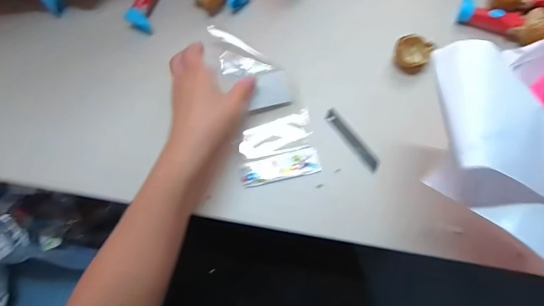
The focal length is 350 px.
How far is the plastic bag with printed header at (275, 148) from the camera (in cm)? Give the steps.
Edge pixels: (239, 172), (317, 153)
Actual size across the line of sight: about 10.3 cm
Size in the image = sqrt((317 - 239)^2 + (172 - 153)^2) = 80 px
Distance from the camera = focal length * actual size / size in the image = 350 * 10.3 / 80 = 45.1 cm
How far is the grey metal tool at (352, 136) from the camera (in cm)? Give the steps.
Edge pixels: (327, 111), (377, 168)
Actual size across the line of sight: about 10.0 cm
Size in the image = sqrt((377 - 327)^2 + (168 - 111)^2) = 76 px
Distance from the camera = focal length * actual size / size in the image = 350 * 10.0 / 76 = 46.1 cm
